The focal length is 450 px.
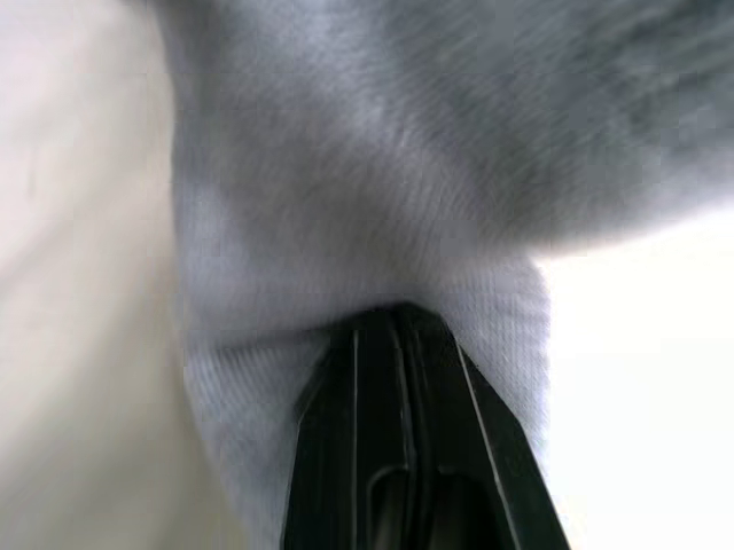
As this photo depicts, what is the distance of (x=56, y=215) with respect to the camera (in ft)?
0.401

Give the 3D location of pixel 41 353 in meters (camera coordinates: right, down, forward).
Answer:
(-0.074, 0.019, 0.102)

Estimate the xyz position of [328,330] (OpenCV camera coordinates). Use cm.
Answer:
(-0.7, 1.1, 8.2)

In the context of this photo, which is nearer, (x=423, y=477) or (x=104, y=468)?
(x=423, y=477)

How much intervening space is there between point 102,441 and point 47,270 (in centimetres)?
4.9

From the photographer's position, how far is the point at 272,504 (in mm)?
78

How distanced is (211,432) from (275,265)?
3.4cm

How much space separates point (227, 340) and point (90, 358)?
0.039 meters

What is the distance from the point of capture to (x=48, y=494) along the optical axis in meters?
0.088

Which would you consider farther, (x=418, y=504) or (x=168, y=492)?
(x=168, y=492)

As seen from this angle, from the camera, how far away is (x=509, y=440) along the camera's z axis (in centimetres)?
6.0

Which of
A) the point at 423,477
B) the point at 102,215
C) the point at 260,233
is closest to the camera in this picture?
the point at 423,477

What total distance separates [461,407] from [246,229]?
0.046 metres

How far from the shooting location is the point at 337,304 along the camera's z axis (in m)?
0.081

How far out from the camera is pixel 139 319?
0.101m

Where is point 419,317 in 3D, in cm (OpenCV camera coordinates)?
(0.9, 0.8, 7.7)

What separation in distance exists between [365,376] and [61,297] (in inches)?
3.37

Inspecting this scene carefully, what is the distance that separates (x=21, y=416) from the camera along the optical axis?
0.095 metres

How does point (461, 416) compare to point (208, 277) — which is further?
point (208, 277)

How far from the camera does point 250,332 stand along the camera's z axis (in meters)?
0.084

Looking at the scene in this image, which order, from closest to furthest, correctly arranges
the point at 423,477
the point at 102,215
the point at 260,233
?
the point at 423,477
the point at 260,233
the point at 102,215

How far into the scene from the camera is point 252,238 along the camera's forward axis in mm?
80

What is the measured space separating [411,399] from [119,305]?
76 millimetres
